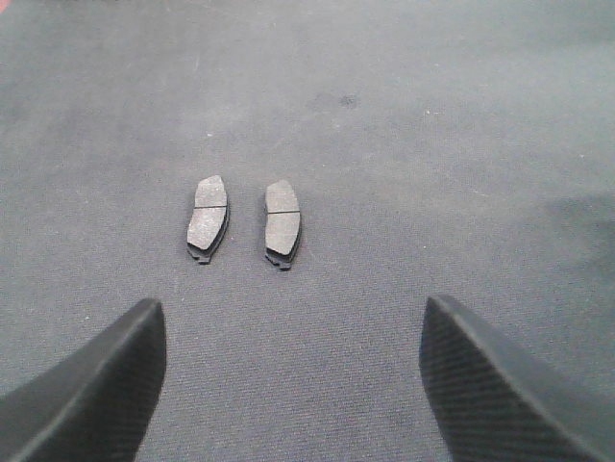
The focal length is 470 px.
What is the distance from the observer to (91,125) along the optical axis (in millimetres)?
597

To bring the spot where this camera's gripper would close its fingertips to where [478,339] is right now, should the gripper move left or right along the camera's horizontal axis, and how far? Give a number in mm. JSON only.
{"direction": "right", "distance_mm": 38}

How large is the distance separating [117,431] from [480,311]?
0.371 metres

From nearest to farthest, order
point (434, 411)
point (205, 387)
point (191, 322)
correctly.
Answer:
point (434, 411) → point (205, 387) → point (191, 322)

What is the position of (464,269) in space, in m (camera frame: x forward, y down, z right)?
(0.434, 0.052, 0.156)

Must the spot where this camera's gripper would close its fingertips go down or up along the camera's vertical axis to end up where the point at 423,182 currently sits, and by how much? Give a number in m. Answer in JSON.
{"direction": "up", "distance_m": 0.062}

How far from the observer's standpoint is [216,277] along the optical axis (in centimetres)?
43.1

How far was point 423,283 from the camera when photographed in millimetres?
424

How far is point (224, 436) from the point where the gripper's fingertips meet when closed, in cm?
25.8

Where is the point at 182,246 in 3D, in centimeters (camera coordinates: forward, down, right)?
(45.7, 3.4, -10.8)

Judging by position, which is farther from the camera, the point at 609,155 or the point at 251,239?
the point at 609,155

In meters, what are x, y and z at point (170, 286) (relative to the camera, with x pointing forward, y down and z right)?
(0.426, 0.067, -0.111)

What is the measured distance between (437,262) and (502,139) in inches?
8.46

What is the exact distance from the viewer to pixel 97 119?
605 millimetres

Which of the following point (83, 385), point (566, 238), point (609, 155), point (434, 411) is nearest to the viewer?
point (83, 385)

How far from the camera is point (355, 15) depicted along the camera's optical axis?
0.805 m

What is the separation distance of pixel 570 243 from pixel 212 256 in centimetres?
34.0

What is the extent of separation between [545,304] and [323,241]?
7.87 inches

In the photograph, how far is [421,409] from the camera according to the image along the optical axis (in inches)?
13.72

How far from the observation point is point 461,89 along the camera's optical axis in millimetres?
640

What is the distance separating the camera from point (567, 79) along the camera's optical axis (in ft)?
2.147

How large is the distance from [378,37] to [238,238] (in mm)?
458

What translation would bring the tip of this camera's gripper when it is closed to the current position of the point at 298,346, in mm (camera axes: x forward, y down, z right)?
(263, 79, 3)

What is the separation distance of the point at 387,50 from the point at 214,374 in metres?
0.550

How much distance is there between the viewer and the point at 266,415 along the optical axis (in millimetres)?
348

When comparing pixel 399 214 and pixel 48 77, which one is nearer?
pixel 399 214
